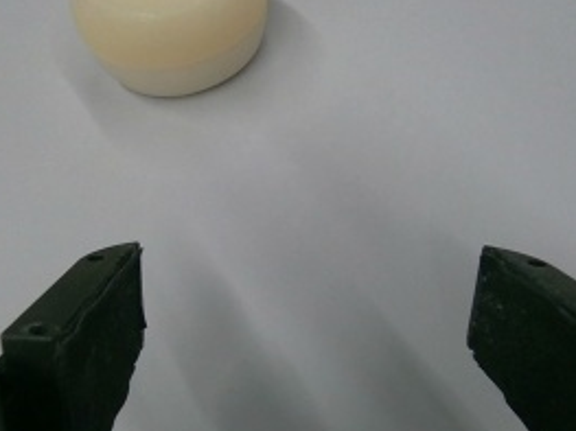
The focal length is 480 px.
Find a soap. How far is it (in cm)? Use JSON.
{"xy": [171, 22], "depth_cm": 14.4}
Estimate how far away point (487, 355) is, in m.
0.09
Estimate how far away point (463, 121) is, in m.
0.15
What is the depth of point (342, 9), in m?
0.18
